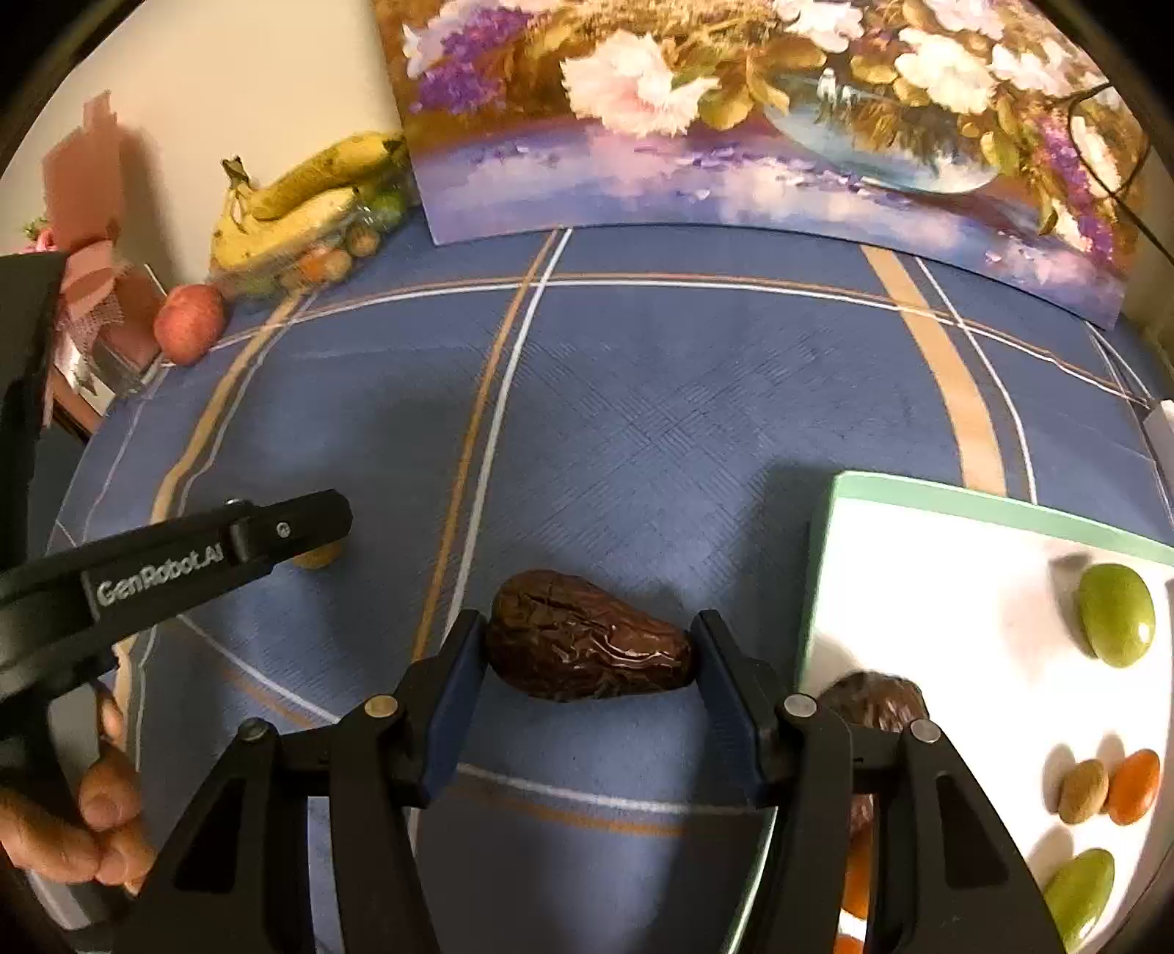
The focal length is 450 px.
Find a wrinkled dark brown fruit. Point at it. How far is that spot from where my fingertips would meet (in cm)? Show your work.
Where the fingertips would meet: at (588, 627), depth ≈ 12.9 cm
Wrinkled dark brown fruit: at (560, 637), depth ≈ 10.0 cm
Ahead = object depth − fingertip depth = 10.0 − 12.9 = -2.9 cm
Right of the fingertips ≈ -0.7 cm
Down from the fingertips ≈ -0.6 cm
Straight-line distance = √(ahead² + right² + down²) = √((-2.9)² + (-0.7)² + (-0.6)²) = 3.0 cm
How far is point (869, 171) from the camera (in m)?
0.173
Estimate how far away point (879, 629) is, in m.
0.118
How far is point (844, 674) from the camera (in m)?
0.114
